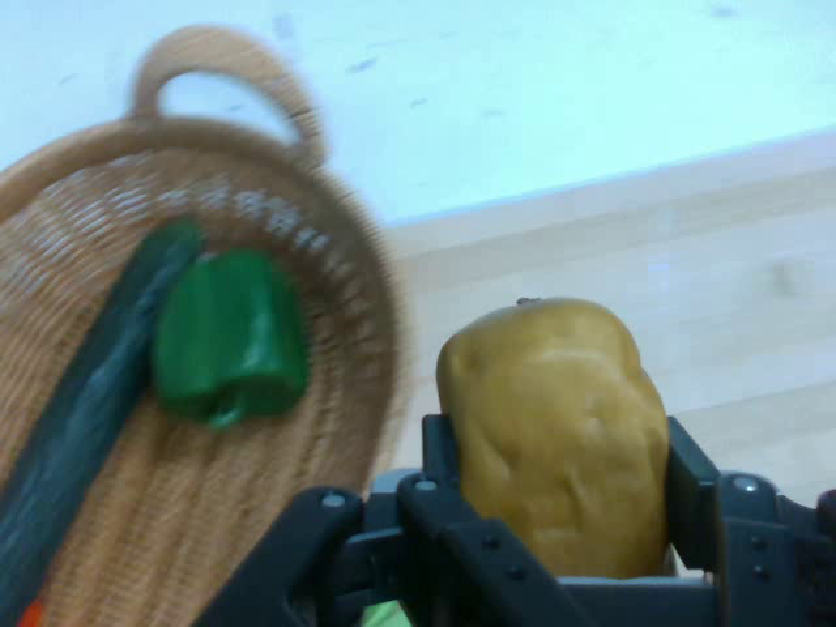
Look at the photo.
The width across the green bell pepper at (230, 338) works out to 7.4 cm.
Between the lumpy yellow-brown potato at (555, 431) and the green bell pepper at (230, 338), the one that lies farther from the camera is the green bell pepper.
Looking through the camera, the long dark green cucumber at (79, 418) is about 36.8 cm away.
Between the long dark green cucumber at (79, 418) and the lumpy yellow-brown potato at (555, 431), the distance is 28.3 cm.
